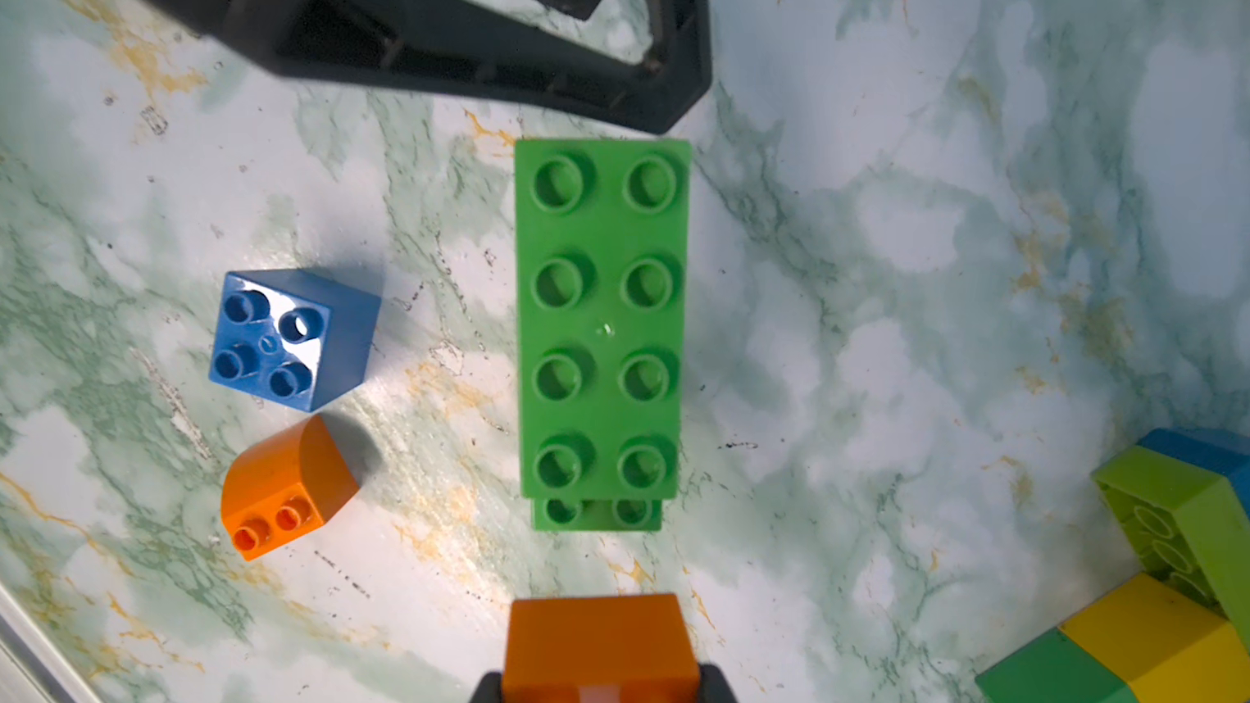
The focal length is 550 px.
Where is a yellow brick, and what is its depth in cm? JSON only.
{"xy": [1182, 660], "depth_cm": 19.1}
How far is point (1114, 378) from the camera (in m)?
0.203
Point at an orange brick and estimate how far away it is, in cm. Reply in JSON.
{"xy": [292, 483], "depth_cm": 17.9}
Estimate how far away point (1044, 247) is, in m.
0.193
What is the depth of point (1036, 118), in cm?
18.5
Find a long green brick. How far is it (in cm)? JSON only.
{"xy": [1198, 548], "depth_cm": 18.3}
